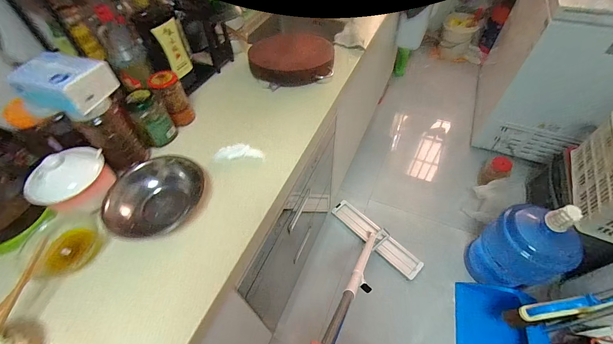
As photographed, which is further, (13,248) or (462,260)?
(462,260)

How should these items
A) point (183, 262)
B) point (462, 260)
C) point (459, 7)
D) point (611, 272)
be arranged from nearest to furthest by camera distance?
point (183, 262), point (611, 272), point (462, 260), point (459, 7)

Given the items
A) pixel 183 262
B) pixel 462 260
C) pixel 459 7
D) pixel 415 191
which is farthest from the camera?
pixel 459 7

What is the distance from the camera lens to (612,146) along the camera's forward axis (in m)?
0.96

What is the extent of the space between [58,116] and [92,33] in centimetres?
20.2

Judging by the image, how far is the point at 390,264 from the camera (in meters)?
1.26

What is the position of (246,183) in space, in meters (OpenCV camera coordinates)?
(-0.128, 0.024, 0.594)

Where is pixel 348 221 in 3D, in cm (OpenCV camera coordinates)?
(20.9, 24.9, 141.1)

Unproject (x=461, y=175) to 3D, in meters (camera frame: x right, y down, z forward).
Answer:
(0.917, 0.020, 1.659)

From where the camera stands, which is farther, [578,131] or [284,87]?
[578,131]

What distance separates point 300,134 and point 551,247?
1006mm

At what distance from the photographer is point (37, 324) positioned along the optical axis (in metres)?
0.42

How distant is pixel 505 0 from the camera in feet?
5.51

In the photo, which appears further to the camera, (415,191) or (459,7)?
(459,7)

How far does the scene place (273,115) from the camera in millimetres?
731

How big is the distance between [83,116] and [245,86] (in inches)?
16.15

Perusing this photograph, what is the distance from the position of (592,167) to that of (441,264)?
66.3cm

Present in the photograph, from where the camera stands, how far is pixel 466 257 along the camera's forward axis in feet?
4.16

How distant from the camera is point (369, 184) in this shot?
153.0 centimetres

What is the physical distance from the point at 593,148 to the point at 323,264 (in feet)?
3.79

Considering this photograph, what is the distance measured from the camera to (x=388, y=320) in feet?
3.74

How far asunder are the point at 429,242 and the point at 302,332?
714 millimetres

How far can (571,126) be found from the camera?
4.221ft
